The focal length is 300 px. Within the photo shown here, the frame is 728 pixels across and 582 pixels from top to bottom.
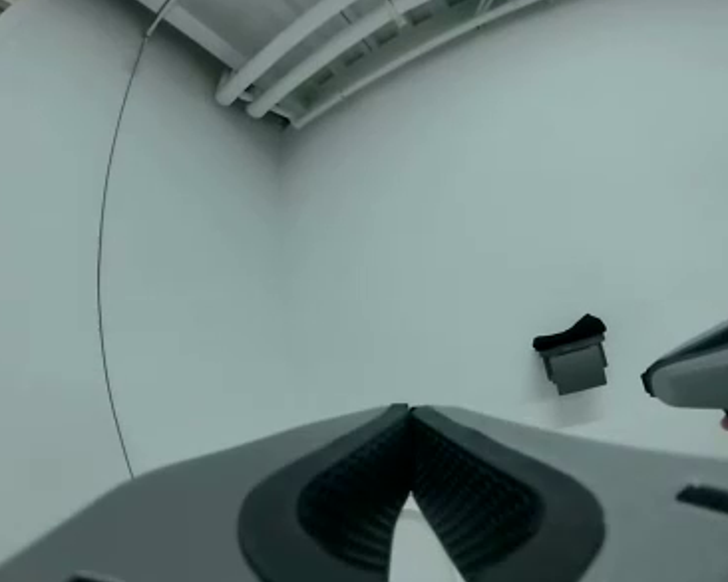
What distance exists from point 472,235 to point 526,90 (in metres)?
0.669

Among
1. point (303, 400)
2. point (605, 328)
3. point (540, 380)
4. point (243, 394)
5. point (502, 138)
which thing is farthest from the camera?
point (303, 400)

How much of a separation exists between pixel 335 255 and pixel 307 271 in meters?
0.178

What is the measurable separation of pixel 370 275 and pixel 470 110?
821 millimetres

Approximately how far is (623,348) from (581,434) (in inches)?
10.81

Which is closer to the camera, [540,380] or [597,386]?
[597,386]

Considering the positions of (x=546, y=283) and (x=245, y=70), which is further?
(x=245, y=70)

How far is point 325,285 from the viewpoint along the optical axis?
135.1 cm

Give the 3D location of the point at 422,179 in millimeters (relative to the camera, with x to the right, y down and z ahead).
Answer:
(233, -455, 1149)

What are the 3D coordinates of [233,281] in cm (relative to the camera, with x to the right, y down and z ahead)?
(-56.3, -3.7, 127.0)

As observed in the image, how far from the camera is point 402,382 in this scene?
1049mm

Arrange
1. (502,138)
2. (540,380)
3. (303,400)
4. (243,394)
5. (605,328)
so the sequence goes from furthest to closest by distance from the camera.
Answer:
1. (303,400)
2. (243,394)
3. (502,138)
4. (540,380)
5. (605,328)

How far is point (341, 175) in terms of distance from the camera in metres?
1.435

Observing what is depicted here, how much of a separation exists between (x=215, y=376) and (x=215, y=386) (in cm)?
3.6

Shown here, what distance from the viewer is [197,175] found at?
1236 mm

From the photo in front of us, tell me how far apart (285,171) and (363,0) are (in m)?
1.087

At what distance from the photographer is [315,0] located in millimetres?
1211

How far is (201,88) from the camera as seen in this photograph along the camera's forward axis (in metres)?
1.340

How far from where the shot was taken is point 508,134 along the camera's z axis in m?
0.957

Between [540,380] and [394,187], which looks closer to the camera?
[540,380]

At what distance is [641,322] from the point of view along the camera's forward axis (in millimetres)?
631

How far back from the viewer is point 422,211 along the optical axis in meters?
1.122

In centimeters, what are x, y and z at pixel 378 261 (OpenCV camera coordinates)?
(5.9, -12.0, 120.2)
